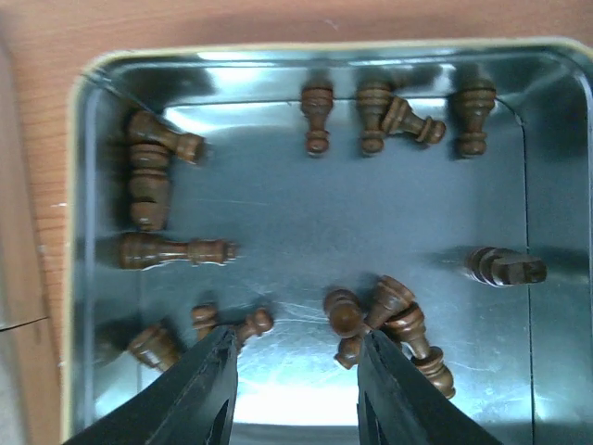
Q: Where does the dark turned chessman at 143,250 sit, left or right, with respect to the gripper?
A: Left.
Q: To aim at the pawn at 400,118, where should the TCP go, across and up or down? No need to be exact. Don't use digits.
A: Forty-two millimetres to the right, then forty millimetres up.
Q: Depth to the pawn at 400,118, please. No need to be exact. Don't use digits.
A: One hundred fifty-five millimetres.
Q: What is the depth value of the dark turned chessman at 143,250? No need to be exact. Don't use digits.
A: One hundred fifty-nine millimetres.
